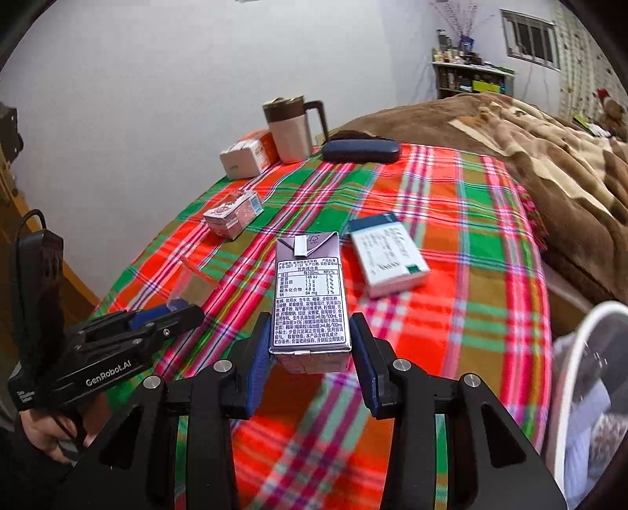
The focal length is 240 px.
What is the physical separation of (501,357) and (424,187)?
251 millimetres

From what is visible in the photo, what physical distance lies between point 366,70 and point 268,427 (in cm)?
171.3

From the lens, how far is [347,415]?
14.4 centimetres

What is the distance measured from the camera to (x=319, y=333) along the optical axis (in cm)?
10.4

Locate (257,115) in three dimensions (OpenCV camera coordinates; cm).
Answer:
(-23.3, -67.8, 97.2)

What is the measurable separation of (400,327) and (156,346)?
0.18m

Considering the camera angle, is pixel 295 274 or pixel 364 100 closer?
pixel 295 274

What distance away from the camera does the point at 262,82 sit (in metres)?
0.89

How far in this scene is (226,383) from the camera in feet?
0.23

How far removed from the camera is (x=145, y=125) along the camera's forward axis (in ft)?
2.29

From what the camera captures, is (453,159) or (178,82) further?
(178,82)

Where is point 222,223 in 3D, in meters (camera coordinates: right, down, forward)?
(-0.110, -0.049, 0.301)

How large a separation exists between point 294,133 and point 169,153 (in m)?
0.70

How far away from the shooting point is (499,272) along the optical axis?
182 mm

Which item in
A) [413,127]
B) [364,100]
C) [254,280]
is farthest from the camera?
[364,100]

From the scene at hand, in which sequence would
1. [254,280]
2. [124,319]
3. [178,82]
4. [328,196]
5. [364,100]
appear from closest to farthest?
[124,319] < [254,280] < [328,196] < [178,82] < [364,100]

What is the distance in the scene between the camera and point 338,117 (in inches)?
48.45

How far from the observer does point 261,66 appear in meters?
0.84

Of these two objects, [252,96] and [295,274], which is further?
[252,96]

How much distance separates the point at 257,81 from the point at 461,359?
3.970ft

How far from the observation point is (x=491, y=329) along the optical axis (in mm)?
151

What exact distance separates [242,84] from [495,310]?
1171mm

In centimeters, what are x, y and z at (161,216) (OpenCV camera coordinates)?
(-64.3, -19.6, 91.9)
